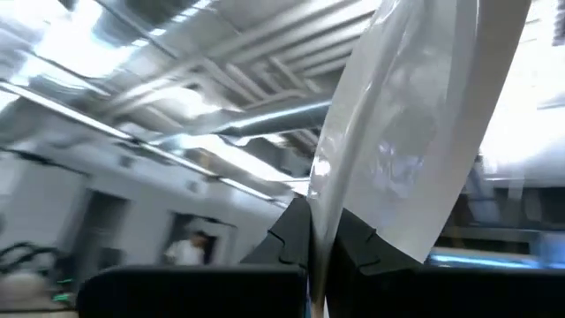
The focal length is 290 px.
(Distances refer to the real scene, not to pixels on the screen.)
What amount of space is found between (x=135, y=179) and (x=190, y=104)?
1671 mm

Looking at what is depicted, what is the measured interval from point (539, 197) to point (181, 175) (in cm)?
463.4

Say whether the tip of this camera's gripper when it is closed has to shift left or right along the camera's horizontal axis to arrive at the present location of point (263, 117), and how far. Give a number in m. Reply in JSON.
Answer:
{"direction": "left", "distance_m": 0.225}

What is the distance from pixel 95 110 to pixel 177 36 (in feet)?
6.83

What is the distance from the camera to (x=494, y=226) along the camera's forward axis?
3.37m

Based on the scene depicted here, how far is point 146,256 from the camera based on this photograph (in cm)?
398.3

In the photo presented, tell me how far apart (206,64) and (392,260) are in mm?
2818

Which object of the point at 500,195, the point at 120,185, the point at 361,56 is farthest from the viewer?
the point at 120,185

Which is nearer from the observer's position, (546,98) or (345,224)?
(345,224)

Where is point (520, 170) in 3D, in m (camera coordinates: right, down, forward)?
(2.476, 0.098, 2.975)

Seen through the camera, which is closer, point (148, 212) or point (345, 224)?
point (345, 224)

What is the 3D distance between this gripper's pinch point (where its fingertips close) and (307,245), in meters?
0.04

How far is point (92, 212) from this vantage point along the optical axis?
148.89 inches

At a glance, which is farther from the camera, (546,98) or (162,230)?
(162,230)

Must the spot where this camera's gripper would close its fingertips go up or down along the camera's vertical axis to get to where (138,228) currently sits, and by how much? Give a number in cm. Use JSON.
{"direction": "down", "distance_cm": 92.2}

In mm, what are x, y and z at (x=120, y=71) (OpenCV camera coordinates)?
(-1710, -939, 2941)

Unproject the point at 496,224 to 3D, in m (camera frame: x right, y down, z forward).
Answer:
(2.509, 0.750, 3.358)

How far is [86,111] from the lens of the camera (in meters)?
3.73

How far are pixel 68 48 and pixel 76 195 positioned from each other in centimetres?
192.5

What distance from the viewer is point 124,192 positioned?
4.03 meters

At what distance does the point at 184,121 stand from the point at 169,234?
68.28 inches

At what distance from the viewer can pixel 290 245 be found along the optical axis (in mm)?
67

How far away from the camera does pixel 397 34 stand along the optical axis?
0.245 ft

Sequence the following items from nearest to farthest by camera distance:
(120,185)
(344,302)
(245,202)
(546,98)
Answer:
(344,302), (546,98), (120,185), (245,202)

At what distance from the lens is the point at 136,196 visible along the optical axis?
4.09 metres

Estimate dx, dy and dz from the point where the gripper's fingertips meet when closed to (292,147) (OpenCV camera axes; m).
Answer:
(0.097, -0.216, 4.025)

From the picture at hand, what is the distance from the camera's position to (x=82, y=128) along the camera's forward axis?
3.87m
